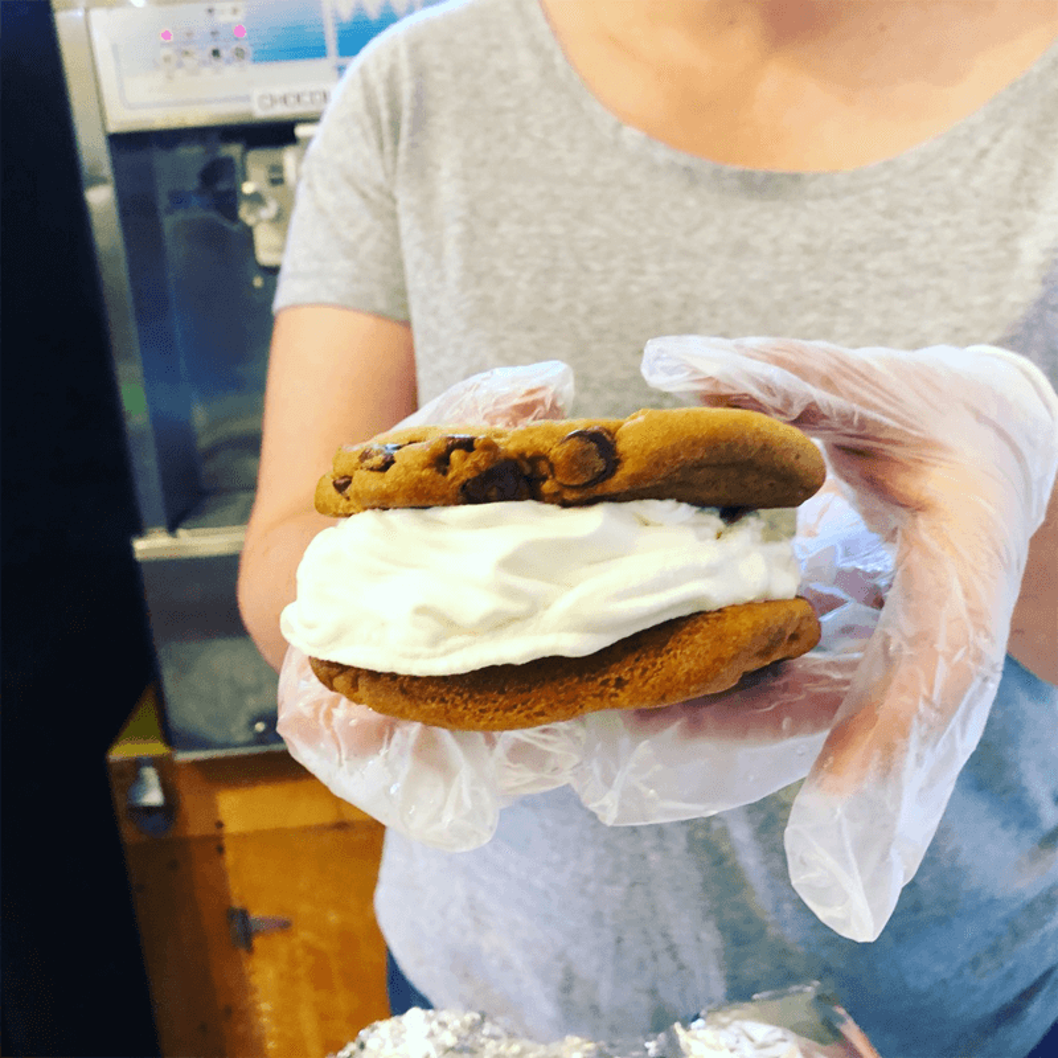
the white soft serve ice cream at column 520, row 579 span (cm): 9.9
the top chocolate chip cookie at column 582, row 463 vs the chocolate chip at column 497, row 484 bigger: top chocolate chip cookie
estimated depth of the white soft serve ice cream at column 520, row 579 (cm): 23.8
